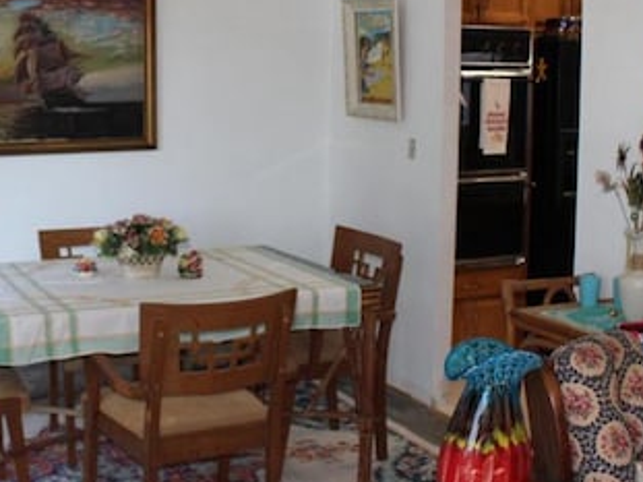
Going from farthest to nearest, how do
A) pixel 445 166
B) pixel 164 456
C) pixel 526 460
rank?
pixel 445 166
pixel 164 456
pixel 526 460

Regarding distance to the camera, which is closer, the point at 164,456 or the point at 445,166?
the point at 164,456

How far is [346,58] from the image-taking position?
224 inches

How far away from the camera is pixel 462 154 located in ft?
17.3

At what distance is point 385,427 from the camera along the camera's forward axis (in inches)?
175

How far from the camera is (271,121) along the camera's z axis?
5.85m

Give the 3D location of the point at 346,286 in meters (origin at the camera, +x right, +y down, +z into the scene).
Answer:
(0.08, 0.16, 3.88)

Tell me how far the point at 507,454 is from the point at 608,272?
6.60 ft

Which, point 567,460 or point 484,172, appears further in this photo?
point 484,172

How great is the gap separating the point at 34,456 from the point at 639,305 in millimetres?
2355

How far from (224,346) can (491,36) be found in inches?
93.8

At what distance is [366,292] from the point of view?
391 cm

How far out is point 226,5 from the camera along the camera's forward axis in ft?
18.6

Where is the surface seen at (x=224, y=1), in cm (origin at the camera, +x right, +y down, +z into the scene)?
(-50, -123, 566)

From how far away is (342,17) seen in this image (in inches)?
226

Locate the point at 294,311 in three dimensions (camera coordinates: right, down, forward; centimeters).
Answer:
(-9, 22, 359)

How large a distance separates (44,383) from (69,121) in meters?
1.27

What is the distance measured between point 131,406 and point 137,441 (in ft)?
0.58

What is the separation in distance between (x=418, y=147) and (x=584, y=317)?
1476 millimetres

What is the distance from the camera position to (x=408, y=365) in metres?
5.39

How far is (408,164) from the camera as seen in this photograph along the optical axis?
526 cm

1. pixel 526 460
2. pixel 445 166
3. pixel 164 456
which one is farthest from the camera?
pixel 445 166
